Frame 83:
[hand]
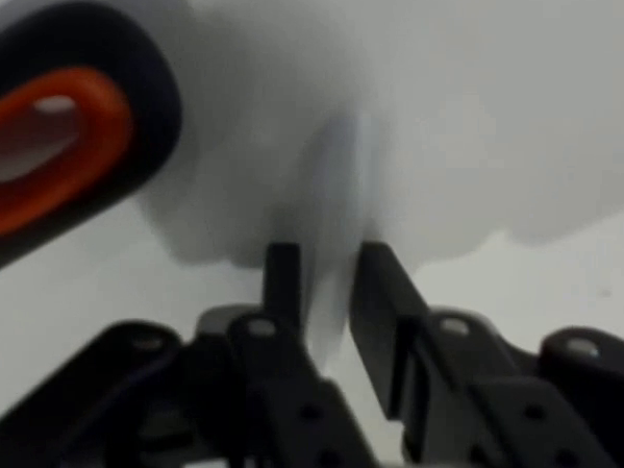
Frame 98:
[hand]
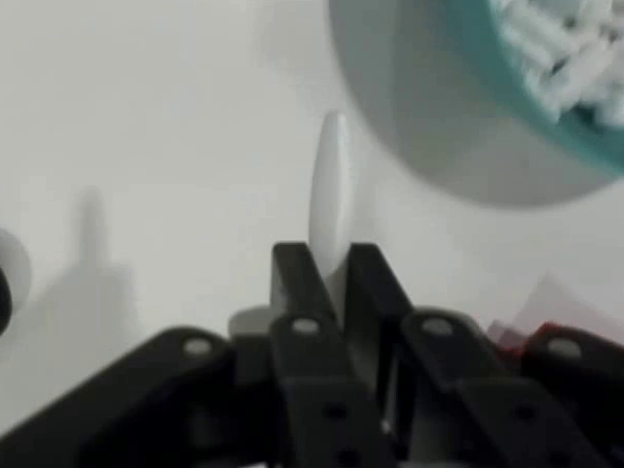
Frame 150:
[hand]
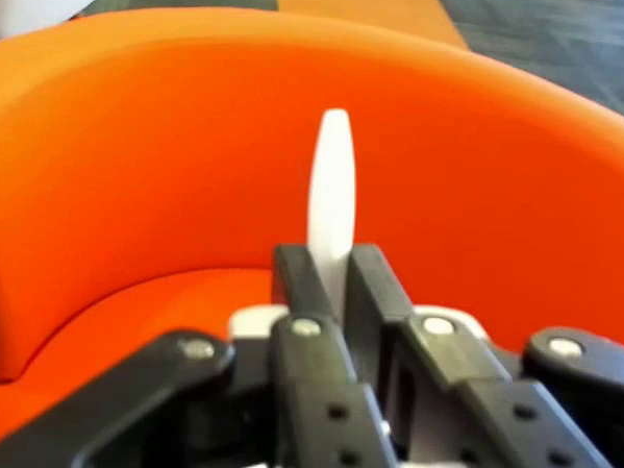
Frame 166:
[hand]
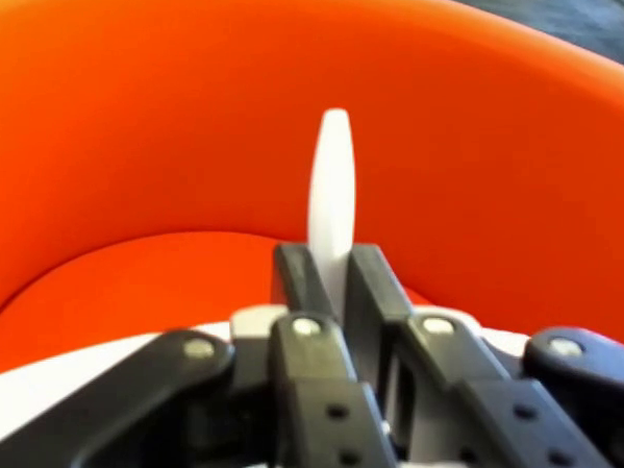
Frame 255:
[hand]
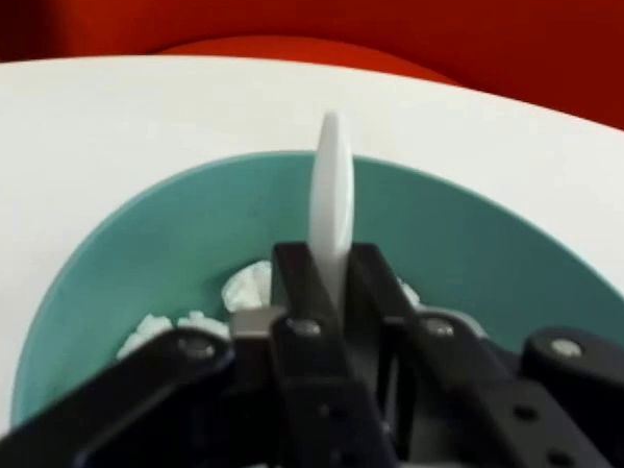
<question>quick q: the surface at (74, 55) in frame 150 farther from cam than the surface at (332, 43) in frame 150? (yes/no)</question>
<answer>no</answer>
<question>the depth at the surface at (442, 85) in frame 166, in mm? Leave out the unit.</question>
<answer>944</answer>
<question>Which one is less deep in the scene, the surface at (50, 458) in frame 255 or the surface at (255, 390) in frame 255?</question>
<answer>surface at (50, 458) in frame 255</answer>
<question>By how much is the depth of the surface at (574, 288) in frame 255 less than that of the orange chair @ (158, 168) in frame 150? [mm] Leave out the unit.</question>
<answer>699</answer>
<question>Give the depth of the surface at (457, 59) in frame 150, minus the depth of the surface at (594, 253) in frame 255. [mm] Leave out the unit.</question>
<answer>646</answer>
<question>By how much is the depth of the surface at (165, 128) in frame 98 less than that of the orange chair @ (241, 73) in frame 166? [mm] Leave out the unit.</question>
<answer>673</answer>
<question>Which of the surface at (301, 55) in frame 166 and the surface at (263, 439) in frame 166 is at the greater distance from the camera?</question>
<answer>surface at (301, 55) in frame 166</answer>
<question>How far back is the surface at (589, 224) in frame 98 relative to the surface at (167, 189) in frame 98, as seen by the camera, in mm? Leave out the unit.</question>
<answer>71</answer>
